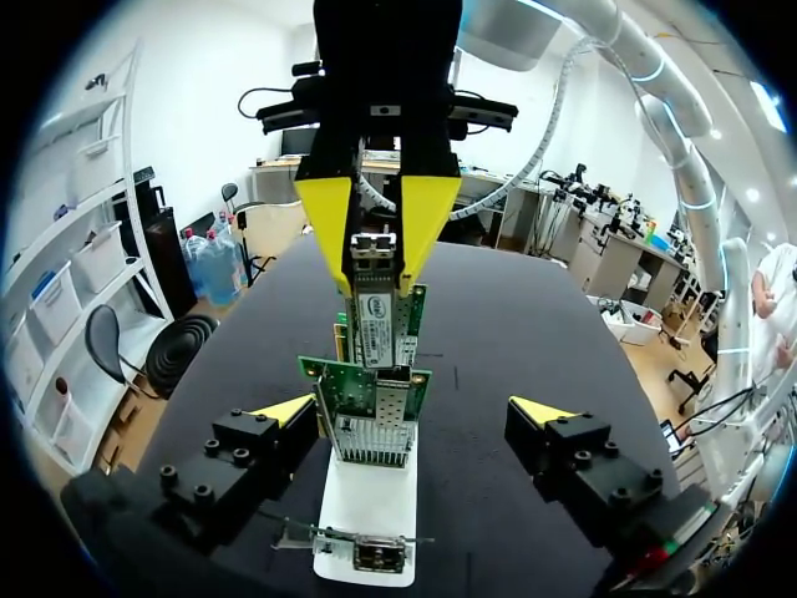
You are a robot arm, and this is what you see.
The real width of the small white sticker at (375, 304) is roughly 1.3cm.
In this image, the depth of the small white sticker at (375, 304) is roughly 10.6cm.
